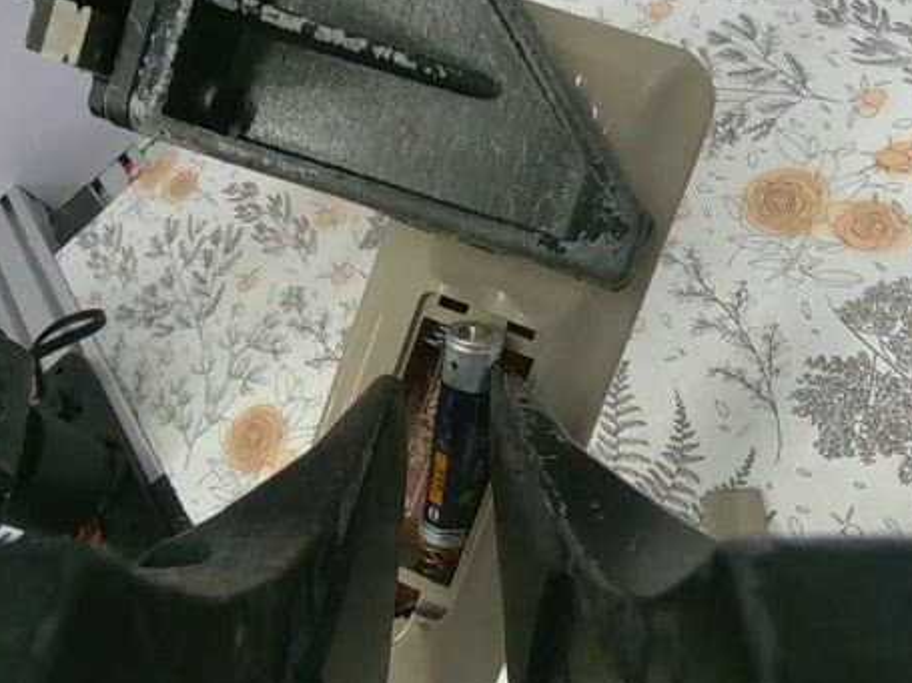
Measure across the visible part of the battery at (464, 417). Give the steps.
Real size ≈ 4.6 cm
Edges: (444, 573), (477, 321)
Size in pixels = √((477 − 444)² + (573 − 321)²) = 254 px
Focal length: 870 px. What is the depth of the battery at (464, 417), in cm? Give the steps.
Distance from the camera = focal length × real size ÷ size in pixels = 870 × 4.6 ÷ 254 = 15.8 cm
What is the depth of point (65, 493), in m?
0.458
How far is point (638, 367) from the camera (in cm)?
40.9
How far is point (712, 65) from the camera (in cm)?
47.7
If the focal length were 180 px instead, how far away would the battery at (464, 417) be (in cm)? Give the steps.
Distance from the camera = focal length × real size ÷ size in pixels = 180 × 4.6 ÷ 254 = 3.3 cm
